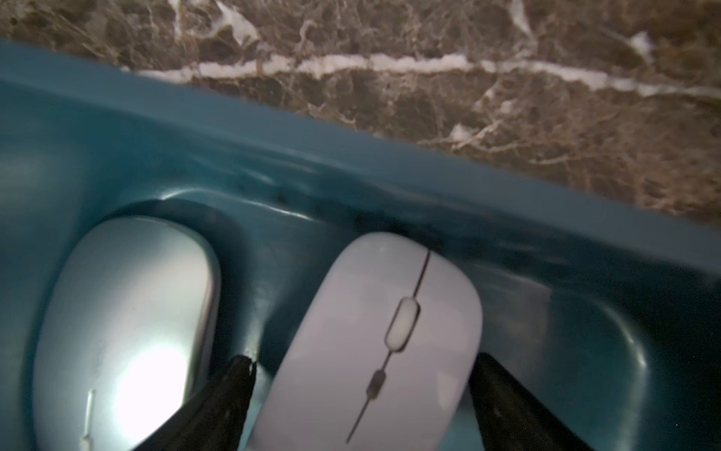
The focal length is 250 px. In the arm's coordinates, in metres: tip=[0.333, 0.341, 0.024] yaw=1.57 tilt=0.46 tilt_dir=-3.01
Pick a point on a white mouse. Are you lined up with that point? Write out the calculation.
White mouse: at (374, 343)
Going straight down, the gripper lands at: (359, 370)
Gap right in the picture ≈ 0.006 m
Gap up in the picture ≈ 0.018 m
Picture right, in the arm's axes = (cos(yaw), sin(yaw)) = (cos(1.57), sin(1.57)) = (0.001, 1.000)
Picture up, in the arm's axes = (-sin(yaw), cos(yaw)) = (-1.000, 0.001)
Move = gap right * picture right + gap up * picture up = 0.006 * (0.001, 1.000) + 0.018 * (-1.000, 0.001) = (-0.018, 0.006) m
New position = tip + move = (0.333, 0.341) + (-0.018, 0.006) = (0.315, 0.347) m
Length of the move = sqrt((-0.018)^2 + 0.006^2) = 0.019 m
Lined up (within 0.02 m)? 0.019 < 0.02, so yes
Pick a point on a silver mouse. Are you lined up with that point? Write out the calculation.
Silver mouse: at (125, 332)
Going straight down, the gripper lands at: (359, 370)
Gap right in the picture ≈ -0.079 m
Gap up in the picture ≈ 0.016 m
Picture right, in the arm's axes = (cos(yaw), sin(yaw)) = (cos(1.57), sin(1.57)) = (0.001, 1.000)
Picture up, in the arm's axes = (-sin(yaw), cos(yaw)) = (-1.000, 0.001)
Move = gap right * picture right + gap up * picture up = -0.079 * (0.001, 1.000) + 0.016 * (-1.000, 0.001) = (-0.016, -0.079) m
New position = tip + move = (0.333, 0.341) + (-0.016, -0.079) = (0.317, 0.262) m
Length of the move = sqrt((-0.016)^2 + (-0.079)^2) = 0.081 m
Lined up (within 0.02 m)? 0.081 >= 0.02, so no
